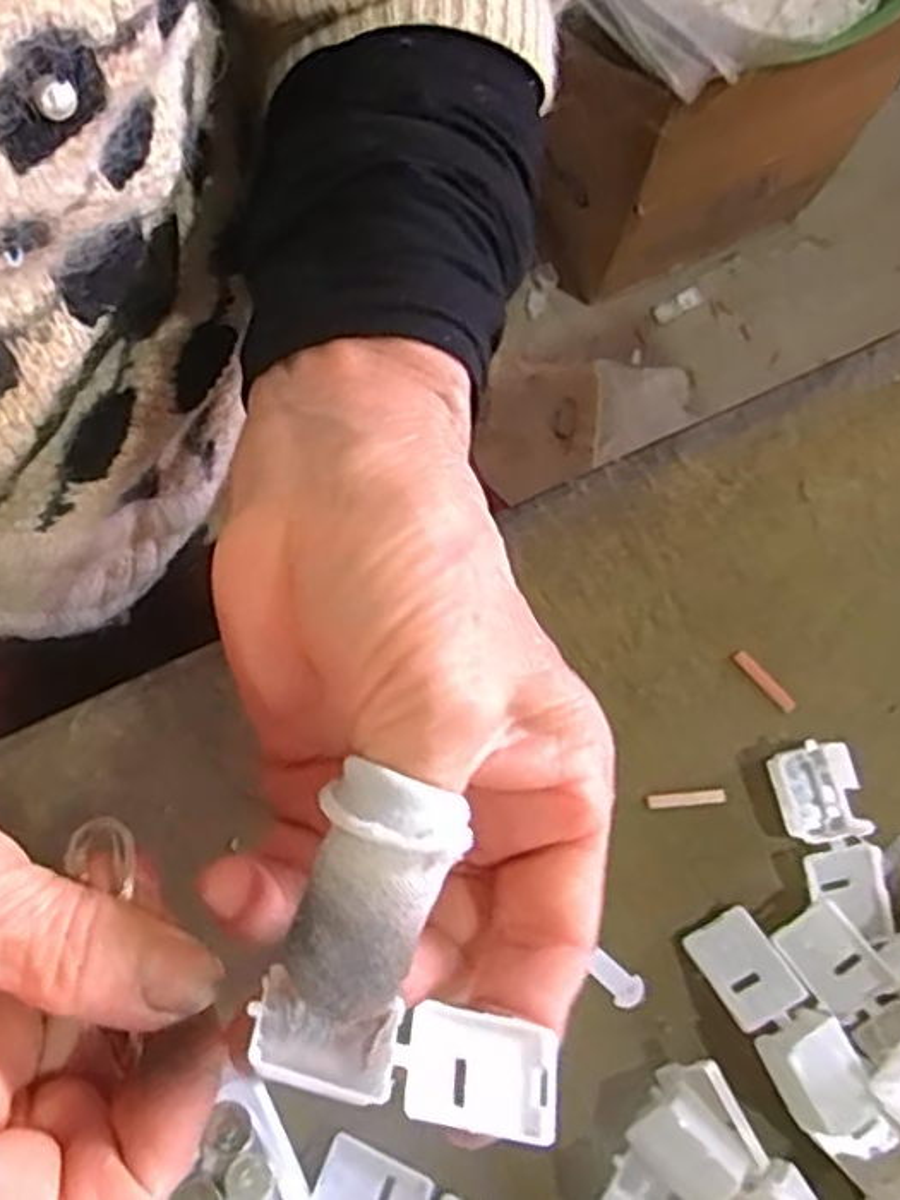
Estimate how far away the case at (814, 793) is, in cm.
26.5
